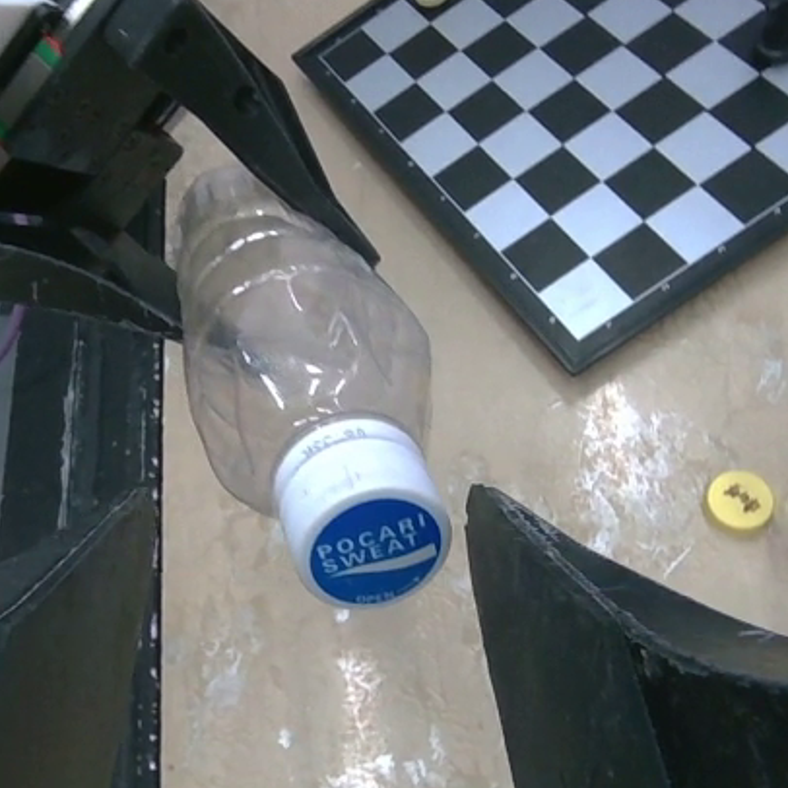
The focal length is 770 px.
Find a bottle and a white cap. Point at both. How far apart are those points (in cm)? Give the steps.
Bottle: pixel (305, 354), depth ≈ 16.1 cm
White cap: pixel (365, 519), depth ≈ 13.2 cm
Offset in the image plane ≈ 3.2 cm
Depth offset = 16.1 − 13.2 = 2.9 cm
Distance = √(offset in the image plane² + depth offset²) = √(3.2² + 2.9²) = 4.3 cm
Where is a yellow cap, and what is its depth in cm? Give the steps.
Position in the image: (736, 499)
Opposite edges: (734, 531), (746, 472)
Apparent size = √((746 − 734)² + (531 − 472)²) = 60 px
Actual size ≈ 2.9 cm
Distance from the camera = focal length × actual size / apparent size = 770 × 2.9 / 60 = 37.2 cm
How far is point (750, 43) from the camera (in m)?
0.44
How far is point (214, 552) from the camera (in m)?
0.44
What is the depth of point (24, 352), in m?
0.53
